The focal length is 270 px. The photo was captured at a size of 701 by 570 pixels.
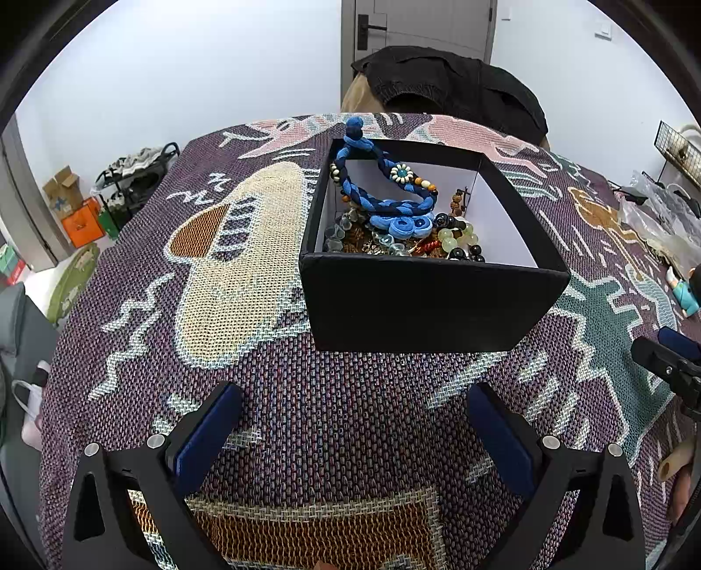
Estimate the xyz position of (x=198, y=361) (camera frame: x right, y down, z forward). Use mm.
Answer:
(-79, 29, 120)

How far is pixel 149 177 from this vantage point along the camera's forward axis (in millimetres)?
1155

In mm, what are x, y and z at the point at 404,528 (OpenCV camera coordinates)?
(20, 88, 78)

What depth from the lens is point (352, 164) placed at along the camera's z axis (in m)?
0.16

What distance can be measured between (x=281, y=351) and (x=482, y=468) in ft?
0.36

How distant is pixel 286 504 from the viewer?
8.3 cm

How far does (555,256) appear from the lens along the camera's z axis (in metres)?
0.09

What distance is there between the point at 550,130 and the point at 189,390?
4.788 ft

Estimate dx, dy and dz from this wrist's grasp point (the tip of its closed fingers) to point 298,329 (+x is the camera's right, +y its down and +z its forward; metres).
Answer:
(-0.027, -0.022, 0.004)

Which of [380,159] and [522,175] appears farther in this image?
[522,175]

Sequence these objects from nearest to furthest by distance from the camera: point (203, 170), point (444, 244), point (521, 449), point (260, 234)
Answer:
point (521, 449) < point (444, 244) < point (260, 234) < point (203, 170)

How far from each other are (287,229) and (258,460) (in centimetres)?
14.7

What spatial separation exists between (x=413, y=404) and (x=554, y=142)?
1.36 meters

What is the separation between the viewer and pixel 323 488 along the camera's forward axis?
3.49 inches

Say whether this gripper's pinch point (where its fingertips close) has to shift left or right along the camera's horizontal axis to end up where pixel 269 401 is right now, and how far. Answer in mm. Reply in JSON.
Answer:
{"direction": "left", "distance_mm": 37}

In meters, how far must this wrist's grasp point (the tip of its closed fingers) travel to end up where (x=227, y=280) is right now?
0.09

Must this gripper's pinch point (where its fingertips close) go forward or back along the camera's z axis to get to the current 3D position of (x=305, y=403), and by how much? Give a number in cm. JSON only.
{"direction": "back", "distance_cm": 1.9}

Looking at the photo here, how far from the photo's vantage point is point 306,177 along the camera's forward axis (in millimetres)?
232

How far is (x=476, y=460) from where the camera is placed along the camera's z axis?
0.310 feet

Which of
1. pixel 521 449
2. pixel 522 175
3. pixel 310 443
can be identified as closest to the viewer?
pixel 521 449

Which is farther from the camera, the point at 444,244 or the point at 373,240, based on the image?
the point at 373,240

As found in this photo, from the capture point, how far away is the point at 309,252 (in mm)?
88

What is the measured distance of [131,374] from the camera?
0.364 feet

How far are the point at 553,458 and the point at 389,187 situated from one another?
0.17 metres

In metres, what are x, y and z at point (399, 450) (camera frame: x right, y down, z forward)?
(0.019, 0.060, 0.099)

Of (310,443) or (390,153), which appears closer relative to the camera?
(310,443)

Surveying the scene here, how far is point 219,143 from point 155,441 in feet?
1.23
